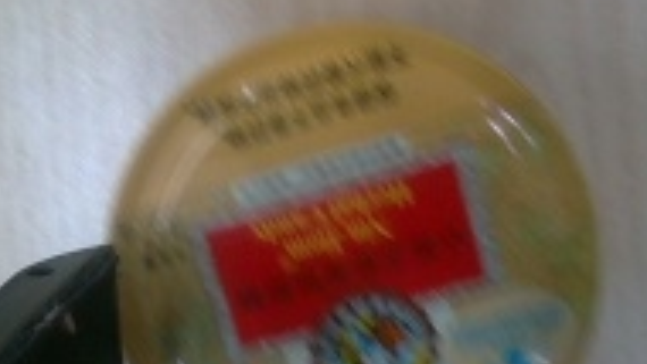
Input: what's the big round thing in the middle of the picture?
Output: a round tin
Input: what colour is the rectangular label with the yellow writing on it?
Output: red
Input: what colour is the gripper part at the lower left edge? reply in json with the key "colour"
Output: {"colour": "black"}
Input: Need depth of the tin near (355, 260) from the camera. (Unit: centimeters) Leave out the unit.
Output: 10.8
